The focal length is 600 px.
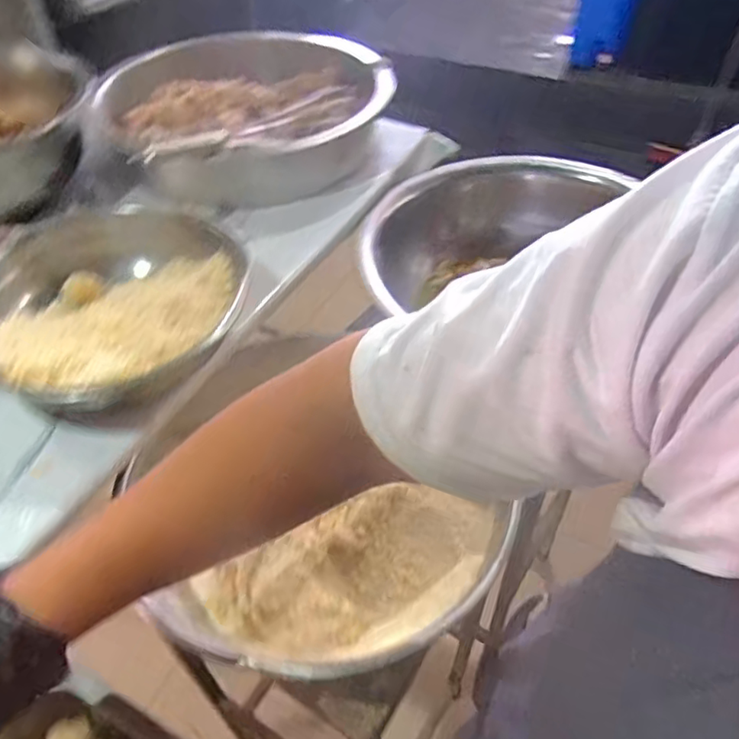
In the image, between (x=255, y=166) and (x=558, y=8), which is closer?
(x=255, y=166)

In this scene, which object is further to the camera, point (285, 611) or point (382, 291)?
point (382, 291)

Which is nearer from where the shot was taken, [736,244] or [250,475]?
[736,244]

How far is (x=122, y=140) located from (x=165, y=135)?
2.13 inches

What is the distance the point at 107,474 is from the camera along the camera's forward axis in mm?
471

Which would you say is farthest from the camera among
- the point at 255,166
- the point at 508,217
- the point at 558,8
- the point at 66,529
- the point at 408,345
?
the point at 558,8

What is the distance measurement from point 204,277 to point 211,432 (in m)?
0.254

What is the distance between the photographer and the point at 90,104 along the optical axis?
705 millimetres

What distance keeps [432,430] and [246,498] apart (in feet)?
0.401

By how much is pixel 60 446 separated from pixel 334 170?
0.470 m

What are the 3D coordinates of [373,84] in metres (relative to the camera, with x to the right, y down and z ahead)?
(0.006, -0.376, 0.793)

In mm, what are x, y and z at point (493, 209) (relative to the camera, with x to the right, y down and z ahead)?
(165, -213, 801)

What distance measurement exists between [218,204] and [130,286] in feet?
0.595

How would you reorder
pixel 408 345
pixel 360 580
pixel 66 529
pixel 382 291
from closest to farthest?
pixel 408 345
pixel 66 529
pixel 360 580
pixel 382 291

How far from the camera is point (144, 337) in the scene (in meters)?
0.505

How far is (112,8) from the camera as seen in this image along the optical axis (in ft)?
5.449

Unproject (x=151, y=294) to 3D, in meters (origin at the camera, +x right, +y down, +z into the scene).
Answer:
(-0.201, -0.069, 0.553)

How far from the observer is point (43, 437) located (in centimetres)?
47.7

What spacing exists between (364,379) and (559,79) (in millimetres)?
2087

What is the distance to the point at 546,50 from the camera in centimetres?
207.8

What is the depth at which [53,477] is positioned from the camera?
17.97 inches

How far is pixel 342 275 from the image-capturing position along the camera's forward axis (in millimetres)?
799

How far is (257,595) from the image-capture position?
18.53 inches
